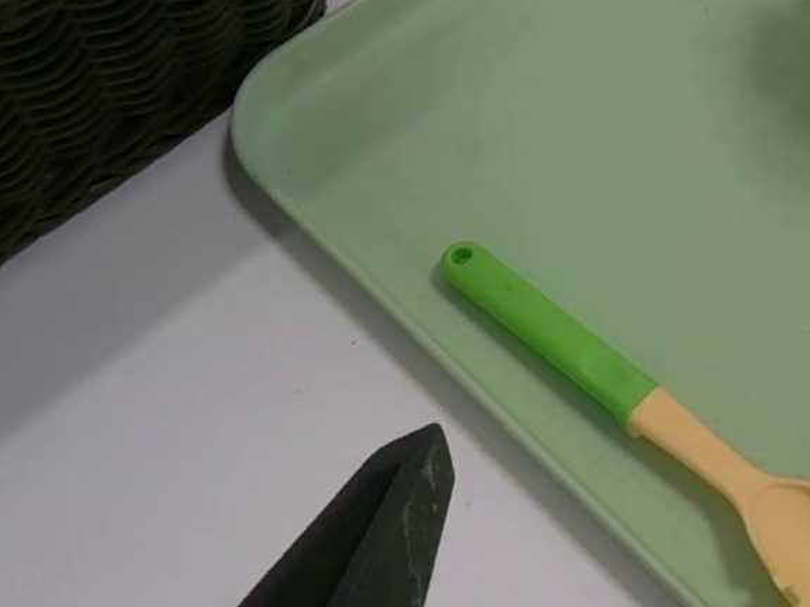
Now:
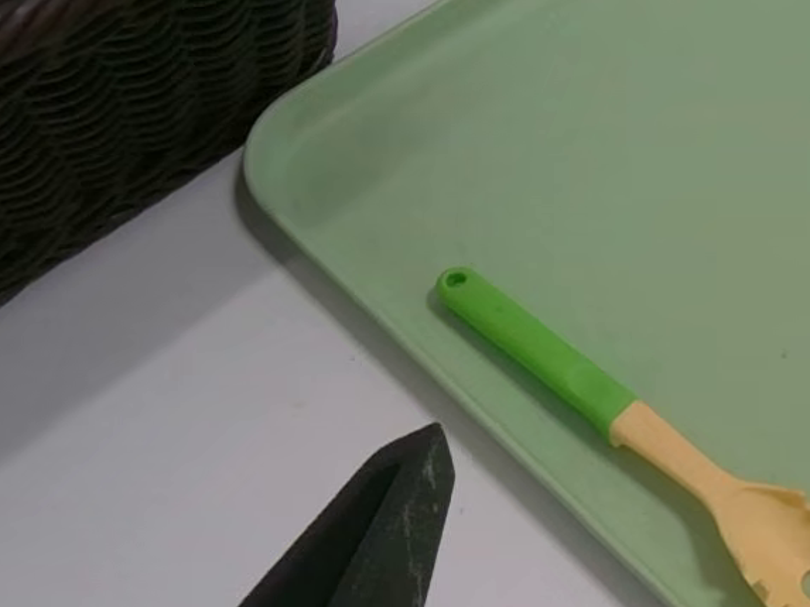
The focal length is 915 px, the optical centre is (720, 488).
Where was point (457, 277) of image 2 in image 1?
[463, 253]
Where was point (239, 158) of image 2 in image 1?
[227, 121]
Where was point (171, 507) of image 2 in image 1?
[164, 503]
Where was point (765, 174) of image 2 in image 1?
[792, 137]
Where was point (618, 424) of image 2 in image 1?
[637, 413]
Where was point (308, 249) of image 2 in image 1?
[303, 221]
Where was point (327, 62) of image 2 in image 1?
[319, 14]
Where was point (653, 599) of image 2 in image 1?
[675, 601]
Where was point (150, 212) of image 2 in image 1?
[134, 181]
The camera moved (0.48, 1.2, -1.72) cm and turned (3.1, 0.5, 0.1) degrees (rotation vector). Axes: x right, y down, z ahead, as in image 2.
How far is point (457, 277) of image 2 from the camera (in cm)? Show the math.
Same point in image 1: (463, 253)
Lens distortion: small
Corrected for the turn = (463, 253) rotated by (-3.1, -0.5, -0.1) degrees = (457, 305)
Shift in y = 305 - 277 = 28 px
Pixels from centre = 305 - 488 = -183 px
Depth = (focal length * move down - pixels from centre * move ahead) / shift = (915 * 1.2 - (-183) * (-1.72)) / 28 = (1098 - 314.76) / 28 = 783.24 / 28 = 28.0 cm
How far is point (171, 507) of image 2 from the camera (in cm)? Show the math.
Same point in image 1: (164, 503)
Lens distortion: small
Corrected for the turn = (164, 503) rotated by (-3.1, -0.5, -0.1) degrees = (152, 554)
Shift in y = 554 - 507 = 47 px
Pixels from centre = 554 - 488 = 66 px
Depth = (focal length * move down - pixels from centre * move ahead) / shift = (915 * 1.2 - 66 * (-1.72)) / 47 = (1098 - (-113.52)) / 47 = 1211.52 / 47 = 25.8 cm
